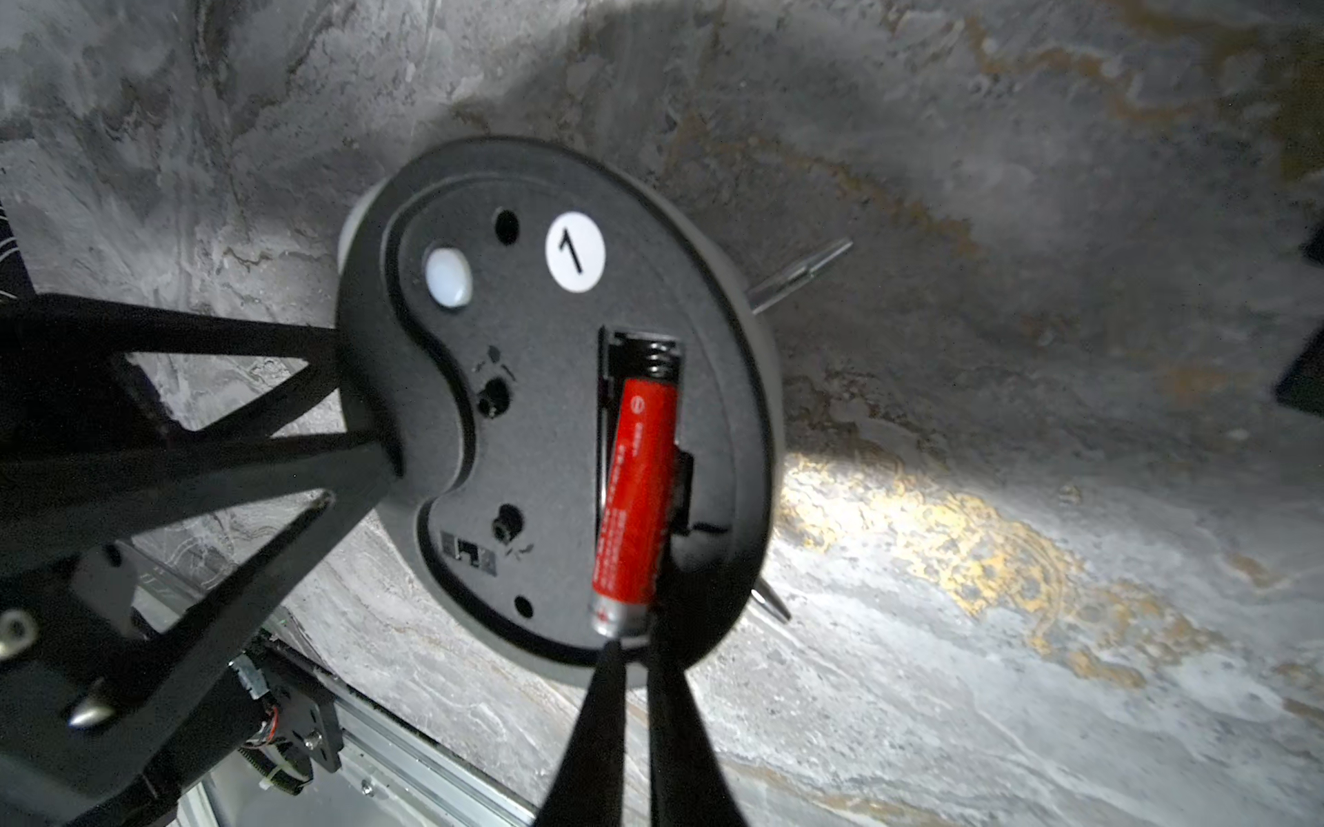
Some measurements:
Q: what depth is the battery at
Report lengths in inches. Round it.
A: 4 in
Q: What is the true length of the battery, not its size in pixels, in inches? Round it.
A: 2 in
